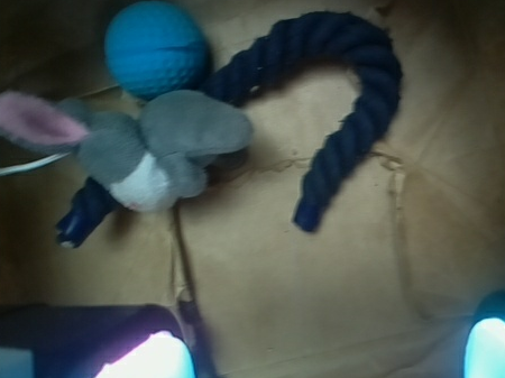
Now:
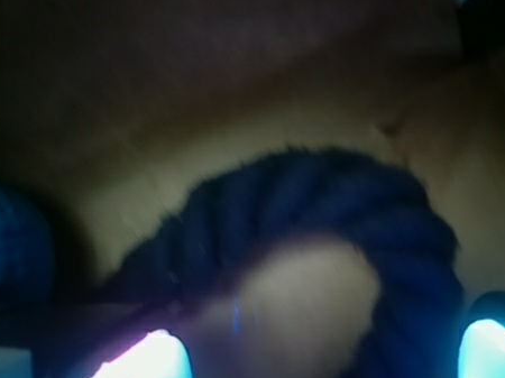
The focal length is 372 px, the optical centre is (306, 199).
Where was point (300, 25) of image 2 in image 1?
out of view
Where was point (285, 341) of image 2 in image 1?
[304, 123]
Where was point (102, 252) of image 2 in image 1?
[209, 59]
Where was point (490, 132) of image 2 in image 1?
[440, 24]
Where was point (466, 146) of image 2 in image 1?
[424, 30]
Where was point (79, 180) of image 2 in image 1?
[202, 13]
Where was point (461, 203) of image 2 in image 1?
[414, 62]
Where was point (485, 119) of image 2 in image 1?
[438, 16]
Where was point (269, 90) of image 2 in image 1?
out of view
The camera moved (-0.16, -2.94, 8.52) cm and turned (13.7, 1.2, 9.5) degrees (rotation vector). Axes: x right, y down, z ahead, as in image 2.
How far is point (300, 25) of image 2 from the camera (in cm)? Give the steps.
In image 1: out of view, so can't triangulate
Depth ~ 9.0 cm
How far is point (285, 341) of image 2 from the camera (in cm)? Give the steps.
In image 1: (304, 123)
Lens distortion: small
Corrected for the turn = (304, 123) rotated by (-13.7, -1.2, -9.5) degrees = (291, 215)
Disparity in y = 215 - 341 = -126 px
Pixels from centre = 215 - 199 = 16 px
Depth = (focal length * move down - pixels from centre * move ahead) / disparity = (372 * (-2.94) - 16 * 8.52) / (-126) = (-1093.68 - 136.32) / (-126) = -1230 / (-126) = 9.8 cm
